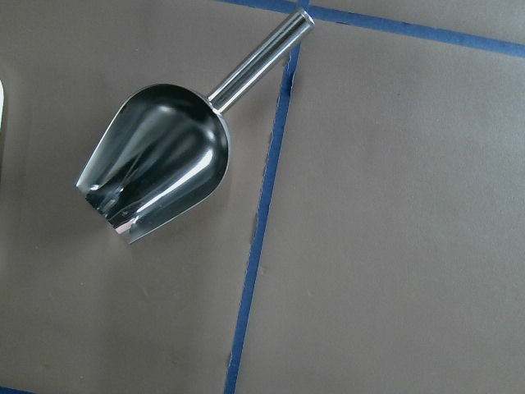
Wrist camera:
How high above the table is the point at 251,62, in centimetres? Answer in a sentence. The point at 251,62 is 4.9 centimeters above the table.
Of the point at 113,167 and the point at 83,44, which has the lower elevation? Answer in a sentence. Of the point at 113,167 and the point at 83,44, the point at 83,44 is lower.
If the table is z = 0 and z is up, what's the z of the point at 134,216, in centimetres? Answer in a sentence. Relative to the table, the height of the point at 134,216 is 2.0 centimeters.
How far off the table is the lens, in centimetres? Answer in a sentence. The lens's height over the table is 33.7 centimeters.
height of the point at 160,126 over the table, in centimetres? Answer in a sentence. The point at 160,126 is 3.3 centimeters above the table.
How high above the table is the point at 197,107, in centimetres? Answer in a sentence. The point at 197,107 is 4.2 centimeters above the table.
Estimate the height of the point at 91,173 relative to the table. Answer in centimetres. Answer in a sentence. The point at 91,173 is 2.2 centimeters above the table.
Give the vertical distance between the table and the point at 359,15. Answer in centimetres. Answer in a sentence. Relative to the table, the height of the point at 359,15 is 0.0 centimeters.
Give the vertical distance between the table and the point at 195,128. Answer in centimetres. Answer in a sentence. Relative to the table, the height of the point at 195,128 is 3.3 centimeters.
